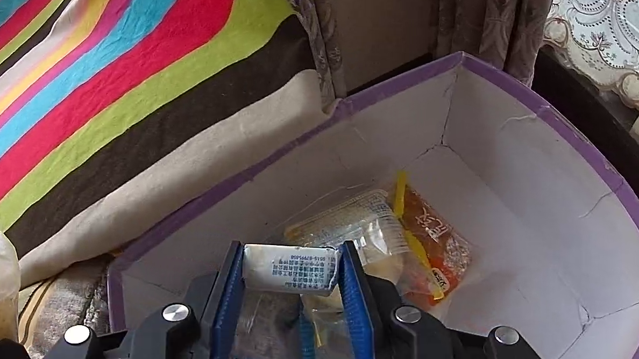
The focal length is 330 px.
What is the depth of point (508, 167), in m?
0.24
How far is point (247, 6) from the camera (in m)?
0.22
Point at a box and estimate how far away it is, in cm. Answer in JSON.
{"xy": [532, 243], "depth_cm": 23.2}
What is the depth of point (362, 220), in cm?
20.9
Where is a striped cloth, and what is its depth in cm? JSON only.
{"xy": [128, 28], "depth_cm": 29.0}
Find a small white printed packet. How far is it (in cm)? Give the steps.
Position in the image: (290, 267)
Endpoints: (288, 293), (291, 246)
Size in the image = √((291 - 288)² + (293 - 246)²) = 47 px
Real size ≈ 1.7 cm
Distance = focal length · real size / size in the image = 330 · 1.7 / 47 = 11.9 cm
